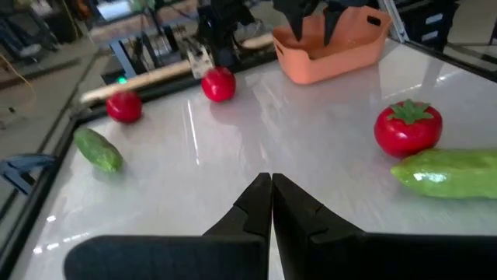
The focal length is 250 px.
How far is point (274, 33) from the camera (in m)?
0.506
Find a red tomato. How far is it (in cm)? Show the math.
Position in the image: (218, 80)
Endpoints: (213, 68), (224, 101)
Size in pixels = sqrt((224 - 213)^2 + (101 - 68)^2) = 35 px
Actual size ≈ 6.5 cm
Distance from the camera = focal length * actual size / size in pixels = 250 * 6.5 / 35 = 46.4 cm
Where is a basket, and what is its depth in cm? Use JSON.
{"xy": [313, 62], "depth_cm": 43.5}
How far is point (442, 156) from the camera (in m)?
0.248
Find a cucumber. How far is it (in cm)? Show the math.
Position in the image: (99, 151)
Endpoints: (88, 159), (107, 139)
Size in pixels = sqrt((107 - 88)^2 + (159 - 139)^2) = 28 px
Actual size ≈ 4.3 cm
Distance from the camera = focal length * actual size / size in pixels = 250 * 4.3 / 28 = 38.4 cm
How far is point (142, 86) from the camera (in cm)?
61.5
